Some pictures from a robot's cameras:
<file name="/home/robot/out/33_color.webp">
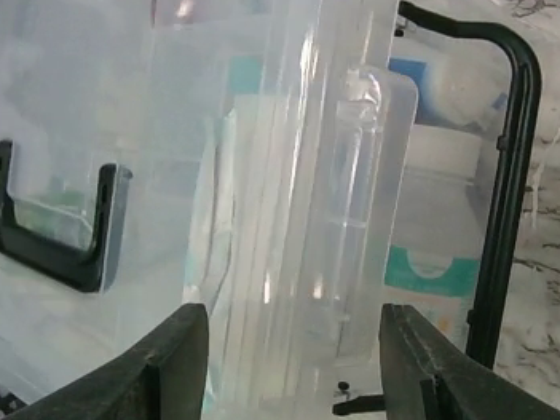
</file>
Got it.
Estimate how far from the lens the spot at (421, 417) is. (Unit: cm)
About 9 centimetres
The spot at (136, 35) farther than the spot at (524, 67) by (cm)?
About 3 centimetres
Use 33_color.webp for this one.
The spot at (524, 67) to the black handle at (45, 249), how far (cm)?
About 16 centimetres
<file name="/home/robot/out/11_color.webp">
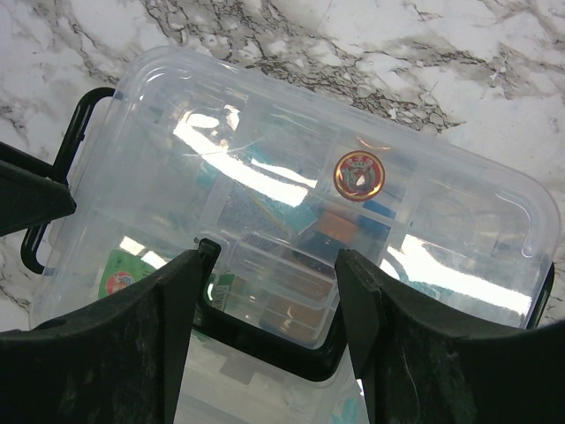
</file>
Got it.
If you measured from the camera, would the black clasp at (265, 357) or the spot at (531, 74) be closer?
The black clasp at (265, 357)
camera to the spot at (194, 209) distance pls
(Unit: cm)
About 17 centimetres
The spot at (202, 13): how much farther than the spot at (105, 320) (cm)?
About 22 centimetres
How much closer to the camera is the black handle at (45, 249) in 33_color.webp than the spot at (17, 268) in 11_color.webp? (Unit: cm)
9 centimetres
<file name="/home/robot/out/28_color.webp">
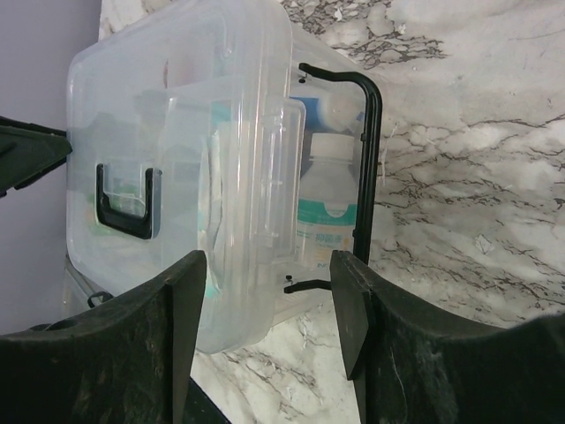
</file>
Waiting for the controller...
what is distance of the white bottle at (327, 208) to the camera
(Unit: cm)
About 22 centimetres
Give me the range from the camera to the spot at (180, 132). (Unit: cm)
About 17 centimetres
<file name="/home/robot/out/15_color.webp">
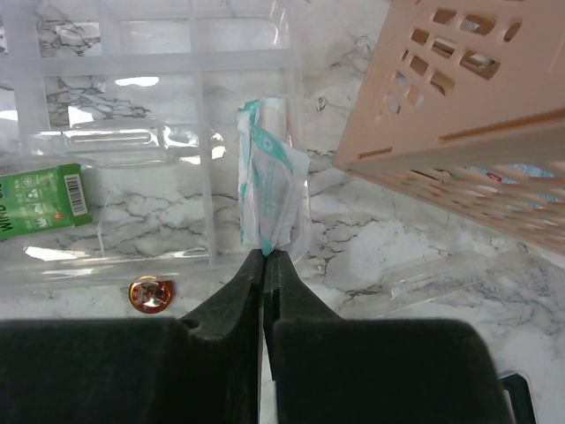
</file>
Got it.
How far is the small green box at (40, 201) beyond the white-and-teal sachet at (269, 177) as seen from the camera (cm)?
About 5 centimetres
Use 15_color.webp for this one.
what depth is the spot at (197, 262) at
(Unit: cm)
About 22 centimetres
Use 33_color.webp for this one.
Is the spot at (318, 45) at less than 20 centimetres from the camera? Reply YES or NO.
YES
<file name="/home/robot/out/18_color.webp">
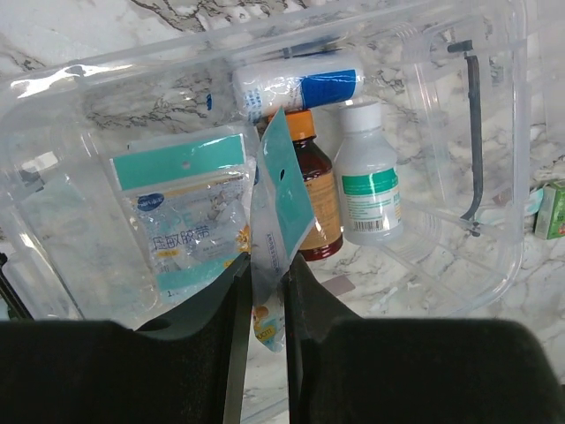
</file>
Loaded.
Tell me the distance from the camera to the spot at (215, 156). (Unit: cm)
About 22 centimetres
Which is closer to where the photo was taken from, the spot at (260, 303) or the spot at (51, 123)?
The spot at (260, 303)
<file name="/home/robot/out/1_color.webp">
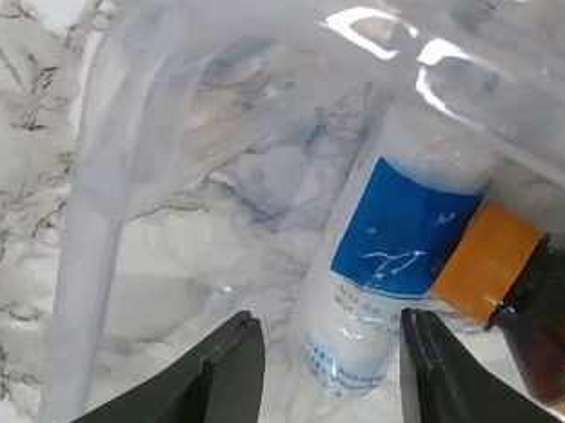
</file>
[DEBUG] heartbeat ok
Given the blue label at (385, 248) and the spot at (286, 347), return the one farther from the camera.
The spot at (286, 347)
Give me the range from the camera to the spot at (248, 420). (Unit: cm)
About 13 centimetres
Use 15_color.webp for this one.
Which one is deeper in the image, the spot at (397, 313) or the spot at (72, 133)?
The spot at (397, 313)
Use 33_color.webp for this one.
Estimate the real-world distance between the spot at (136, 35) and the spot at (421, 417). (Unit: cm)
About 15 centimetres
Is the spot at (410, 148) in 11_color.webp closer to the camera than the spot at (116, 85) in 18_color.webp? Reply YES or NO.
YES
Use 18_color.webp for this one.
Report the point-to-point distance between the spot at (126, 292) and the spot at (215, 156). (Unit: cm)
About 12 centimetres
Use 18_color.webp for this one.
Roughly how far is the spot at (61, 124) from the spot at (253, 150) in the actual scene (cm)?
About 12 centimetres
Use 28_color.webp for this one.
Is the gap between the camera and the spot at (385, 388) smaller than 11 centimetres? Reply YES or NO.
YES
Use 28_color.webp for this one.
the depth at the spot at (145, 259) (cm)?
About 20 centimetres
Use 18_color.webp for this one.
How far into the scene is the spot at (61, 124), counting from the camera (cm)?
About 21 centimetres
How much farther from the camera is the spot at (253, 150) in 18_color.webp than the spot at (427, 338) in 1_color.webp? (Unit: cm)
11 centimetres
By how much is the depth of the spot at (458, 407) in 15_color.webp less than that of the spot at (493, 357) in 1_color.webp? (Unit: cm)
19 centimetres
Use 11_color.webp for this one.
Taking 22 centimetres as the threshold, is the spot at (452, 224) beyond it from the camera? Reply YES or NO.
NO
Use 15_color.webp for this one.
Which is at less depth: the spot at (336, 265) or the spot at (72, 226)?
The spot at (72, 226)
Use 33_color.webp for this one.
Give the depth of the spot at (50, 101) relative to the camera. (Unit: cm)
About 23 centimetres
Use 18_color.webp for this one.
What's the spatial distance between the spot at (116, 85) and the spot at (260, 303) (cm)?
About 16 centimetres
